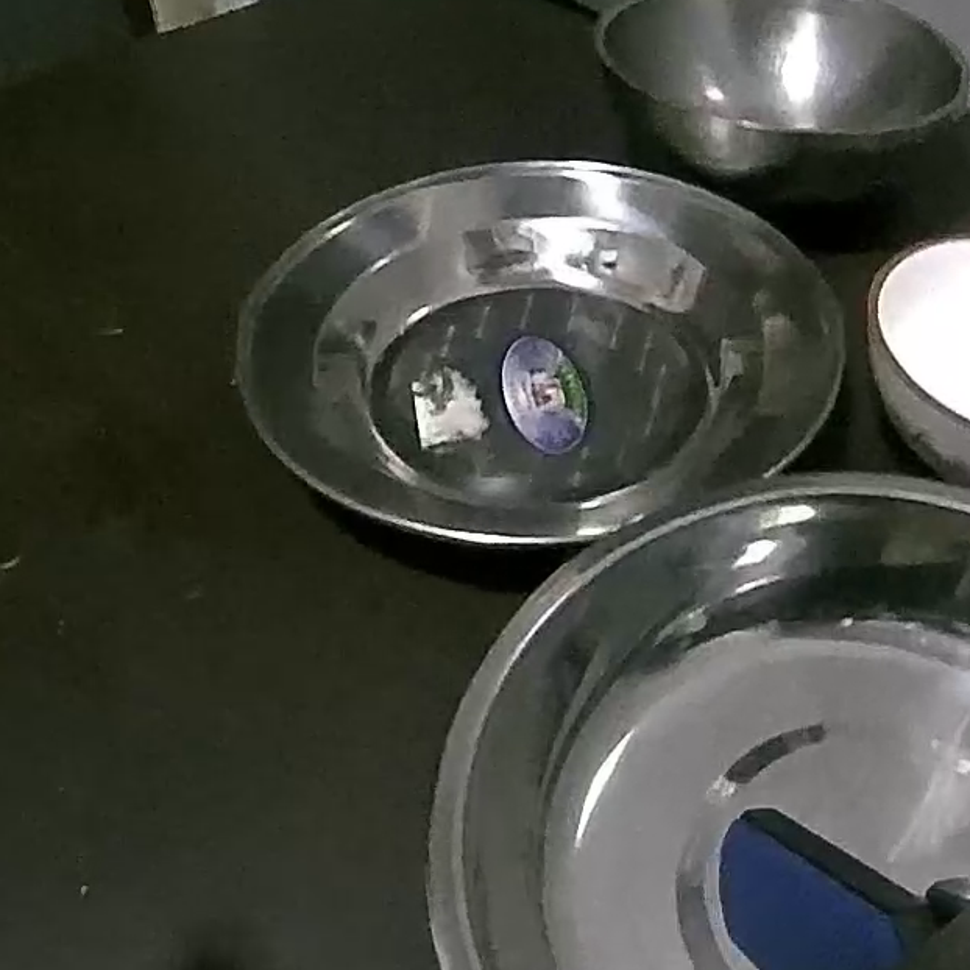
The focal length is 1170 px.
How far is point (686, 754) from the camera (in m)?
0.21
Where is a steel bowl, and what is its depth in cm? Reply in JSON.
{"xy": [778, 83], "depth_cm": 36.8}
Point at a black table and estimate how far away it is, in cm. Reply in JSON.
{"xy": [53, 465], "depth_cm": 31.6}
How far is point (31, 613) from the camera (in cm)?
28.0
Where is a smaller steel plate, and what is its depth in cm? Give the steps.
Position in the image: (537, 348)
Opposite edges: (237, 363), (843, 342)
Size in the image = sqrt((843 - 237)^2 + (363 - 342)^2) = 606 px
Real size ≈ 15.5 cm
Depth = focal length * real size / size in the image = 1170 * 15.5 / 606 = 29.9 cm
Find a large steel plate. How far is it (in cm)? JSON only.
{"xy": [864, 761], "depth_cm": 21.0}
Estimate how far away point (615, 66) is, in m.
0.33
